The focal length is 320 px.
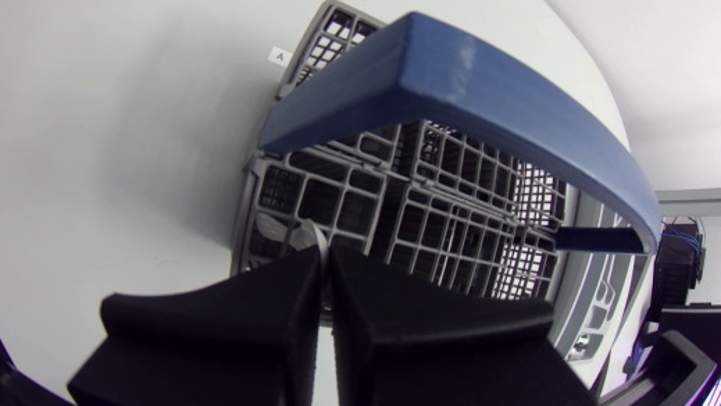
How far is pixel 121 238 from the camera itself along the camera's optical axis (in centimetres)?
18.8

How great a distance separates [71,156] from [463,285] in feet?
0.96

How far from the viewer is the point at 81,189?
17.1cm

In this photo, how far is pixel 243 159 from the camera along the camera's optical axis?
227 mm

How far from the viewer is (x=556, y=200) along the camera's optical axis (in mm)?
209

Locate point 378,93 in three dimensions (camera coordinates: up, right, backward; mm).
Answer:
(18, 3, -50)

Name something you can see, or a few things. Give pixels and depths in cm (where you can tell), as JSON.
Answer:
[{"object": "blue handle", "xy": [506, 96], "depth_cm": 4.9}, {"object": "spoon", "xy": [307, 237]}]

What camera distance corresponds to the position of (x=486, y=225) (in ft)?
0.56

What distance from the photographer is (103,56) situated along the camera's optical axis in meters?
0.17

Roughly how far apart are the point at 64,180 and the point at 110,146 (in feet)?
0.17

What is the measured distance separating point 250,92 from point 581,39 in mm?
694

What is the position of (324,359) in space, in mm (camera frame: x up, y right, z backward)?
(-142, -29, -259)

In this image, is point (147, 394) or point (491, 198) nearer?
point (147, 394)

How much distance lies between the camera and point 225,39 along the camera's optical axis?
21.6 centimetres

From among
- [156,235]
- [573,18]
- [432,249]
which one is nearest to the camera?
[432,249]

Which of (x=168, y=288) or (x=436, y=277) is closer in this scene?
(x=436, y=277)

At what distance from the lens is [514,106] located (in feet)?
0.16

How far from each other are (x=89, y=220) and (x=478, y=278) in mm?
277
